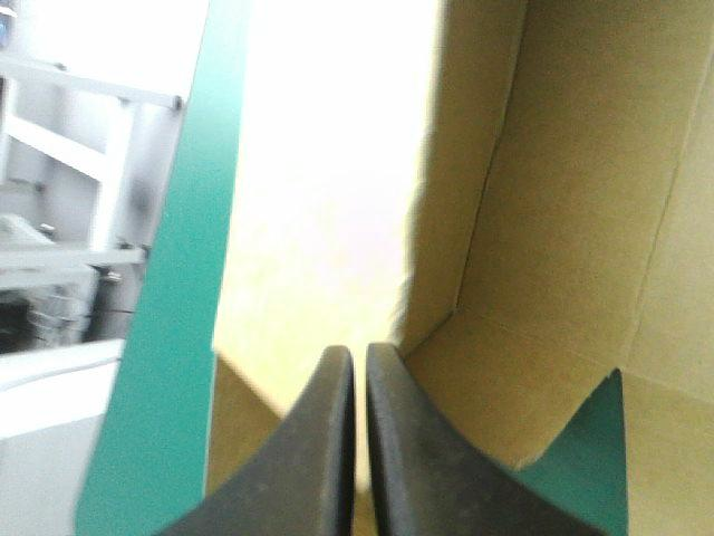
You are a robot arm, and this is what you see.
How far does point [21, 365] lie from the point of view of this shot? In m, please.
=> 1.555
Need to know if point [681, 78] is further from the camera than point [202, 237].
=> no
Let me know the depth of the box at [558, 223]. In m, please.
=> 0.311
